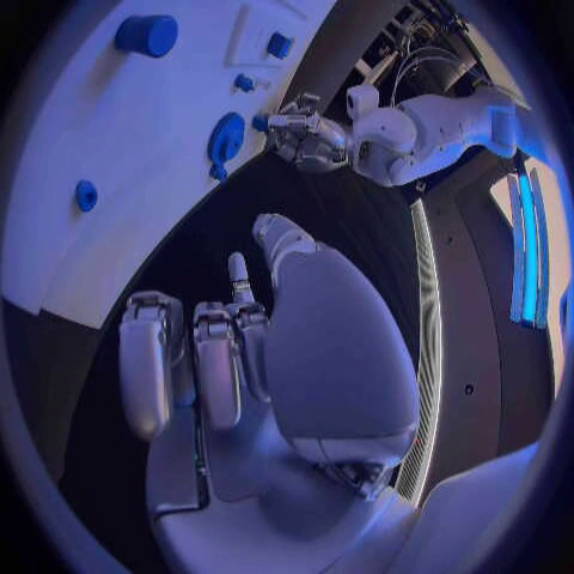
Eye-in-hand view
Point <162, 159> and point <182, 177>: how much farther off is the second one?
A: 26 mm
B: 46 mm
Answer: B
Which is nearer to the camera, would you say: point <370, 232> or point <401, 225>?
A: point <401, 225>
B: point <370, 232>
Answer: B
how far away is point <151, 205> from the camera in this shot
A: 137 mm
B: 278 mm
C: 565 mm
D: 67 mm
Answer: A
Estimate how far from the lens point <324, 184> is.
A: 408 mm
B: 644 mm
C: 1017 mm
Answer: C
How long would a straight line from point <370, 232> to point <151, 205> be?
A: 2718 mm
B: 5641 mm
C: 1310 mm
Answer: C
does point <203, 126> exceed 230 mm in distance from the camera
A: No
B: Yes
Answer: A
